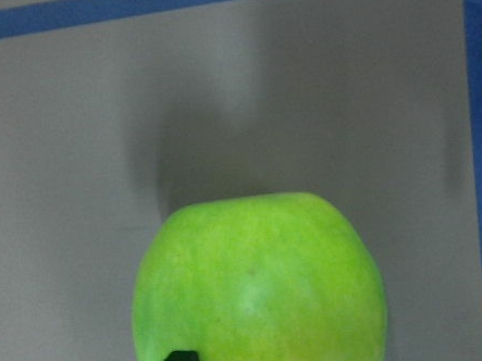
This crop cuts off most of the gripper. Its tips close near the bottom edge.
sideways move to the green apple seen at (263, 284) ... 25mm left.
